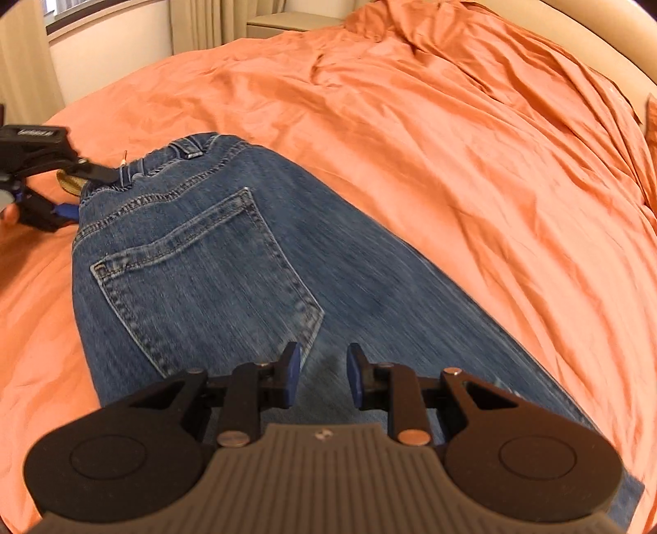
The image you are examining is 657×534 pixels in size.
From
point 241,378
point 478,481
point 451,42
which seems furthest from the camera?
point 451,42

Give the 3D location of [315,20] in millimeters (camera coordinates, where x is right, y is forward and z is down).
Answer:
(-53, 1017, -1154)

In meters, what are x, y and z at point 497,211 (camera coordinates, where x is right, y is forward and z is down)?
(0.190, 0.298, -0.072)

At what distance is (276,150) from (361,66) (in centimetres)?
31.9

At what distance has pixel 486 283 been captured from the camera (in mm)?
250

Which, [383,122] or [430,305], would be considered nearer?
[430,305]

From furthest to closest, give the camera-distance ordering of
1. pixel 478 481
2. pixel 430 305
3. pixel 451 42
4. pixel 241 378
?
pixel 451 42, pixel 430 305, pixel 241 378, pixel 478 481

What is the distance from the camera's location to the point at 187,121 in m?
0.310

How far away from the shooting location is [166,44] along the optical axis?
35.49 inches

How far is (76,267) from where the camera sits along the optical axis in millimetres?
171

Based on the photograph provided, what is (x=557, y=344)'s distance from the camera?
0.222 metres

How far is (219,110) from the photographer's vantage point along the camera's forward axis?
0.319 m

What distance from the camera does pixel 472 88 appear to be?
0.478 m

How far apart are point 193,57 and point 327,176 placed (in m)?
0.469

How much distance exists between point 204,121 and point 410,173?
9.70 inches

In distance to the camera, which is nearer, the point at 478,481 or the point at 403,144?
the point at 478,481

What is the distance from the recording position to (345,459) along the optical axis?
0.166 feet

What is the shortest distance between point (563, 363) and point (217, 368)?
0.293 m

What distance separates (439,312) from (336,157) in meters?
0.189

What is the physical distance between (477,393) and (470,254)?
214mm

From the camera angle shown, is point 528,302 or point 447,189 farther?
point 447,189

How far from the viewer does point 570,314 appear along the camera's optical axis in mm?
238

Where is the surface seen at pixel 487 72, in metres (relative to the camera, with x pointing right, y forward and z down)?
(0.369, 0.515, -0.471)
